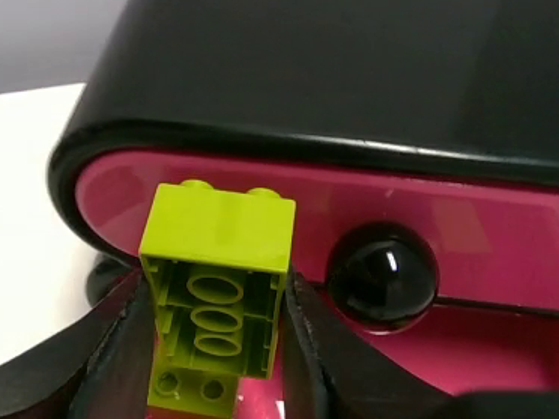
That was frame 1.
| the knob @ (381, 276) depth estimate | 6 in. |
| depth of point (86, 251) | 14 in. |
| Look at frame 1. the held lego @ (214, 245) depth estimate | 5 in. |
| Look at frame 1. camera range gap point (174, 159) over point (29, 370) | 3 in. |
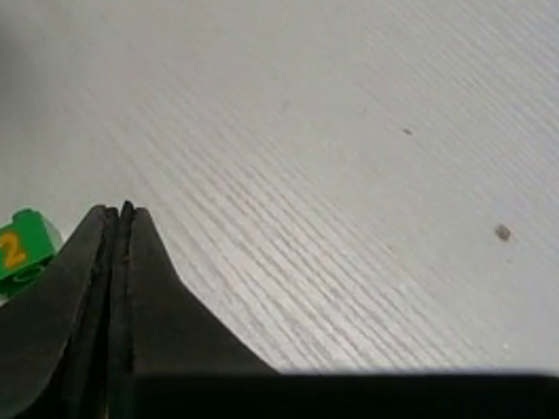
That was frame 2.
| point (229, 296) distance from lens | 13 in. |
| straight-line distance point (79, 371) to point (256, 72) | 12 in. |
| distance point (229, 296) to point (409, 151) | 4 in. |
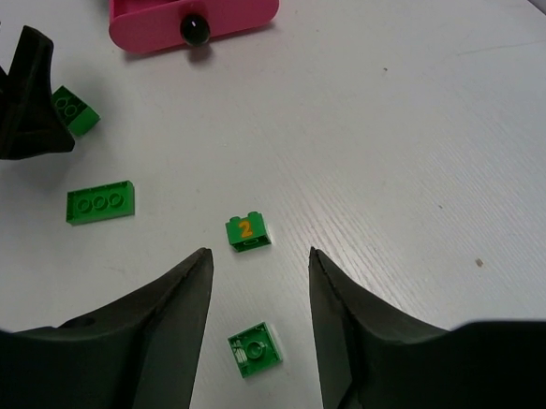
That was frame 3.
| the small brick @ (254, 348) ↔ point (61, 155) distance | 11 in. |
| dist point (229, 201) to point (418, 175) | 7 in. |
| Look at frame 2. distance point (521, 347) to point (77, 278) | 10 in. |
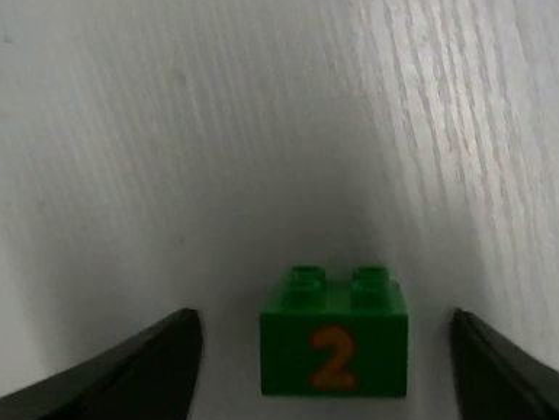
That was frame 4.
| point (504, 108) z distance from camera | 5 in. |
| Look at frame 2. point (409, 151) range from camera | 14 in. |
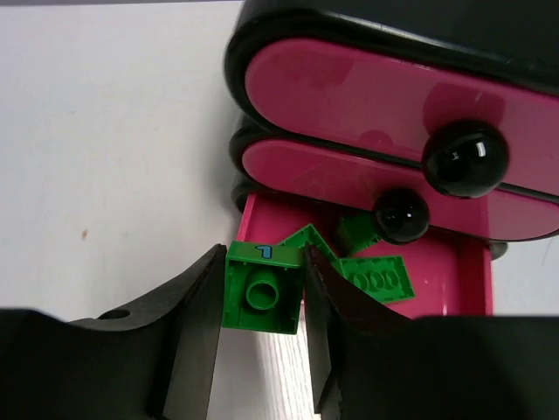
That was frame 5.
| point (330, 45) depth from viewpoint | 4 in. |
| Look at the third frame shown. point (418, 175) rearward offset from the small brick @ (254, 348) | 2 in. |
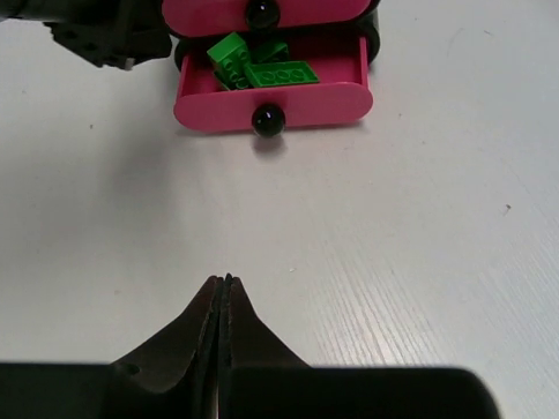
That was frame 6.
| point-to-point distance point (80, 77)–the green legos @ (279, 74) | 10 in. |
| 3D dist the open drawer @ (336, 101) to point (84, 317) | 11 in. |
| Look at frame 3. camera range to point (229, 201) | 14 in. |
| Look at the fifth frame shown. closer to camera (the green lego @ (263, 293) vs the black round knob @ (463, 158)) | The black round knob. |
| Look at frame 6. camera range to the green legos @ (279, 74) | 17 in. |
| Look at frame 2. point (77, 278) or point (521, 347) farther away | Point (521, 347). |
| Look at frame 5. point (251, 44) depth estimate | 5 in. |
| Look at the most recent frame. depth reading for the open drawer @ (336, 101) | 16 in. |
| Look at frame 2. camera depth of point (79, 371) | 3 in. |
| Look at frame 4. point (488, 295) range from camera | 6 in. |
